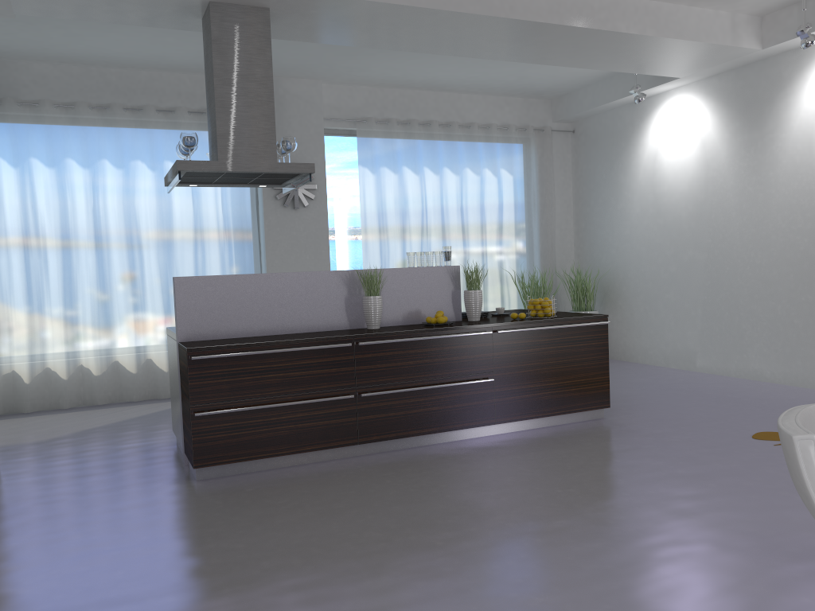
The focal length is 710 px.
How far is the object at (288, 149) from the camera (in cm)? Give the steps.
Opposite edges: (287, 138), (287, 162)
Actual span ≈ 18.3 cm
Apparent span = 162 - 138 = 24 px
Depth = focal length × actual span / apparent span = 710 × 18.3 / 24 = 541.4 cm
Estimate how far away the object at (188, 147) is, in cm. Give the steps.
Opposite edges: (187, 132), (187, 160)
Actual span ≈ 19.9 cm
Apparent span = 160 - 132 = 28 px
Depth = focal length × actual span / apparent span = 710 × 19.9 / 28 = 504.6 cm
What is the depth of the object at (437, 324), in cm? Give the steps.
Opposite edges: (421, 323), (455, 323)
Actual span ≈ 25.5 cm
Apparent span = 455 - 421 = 34 px
Depth = focal length × actual span / apparent span = 710 × 25.5 / 34 = 532.5 cm
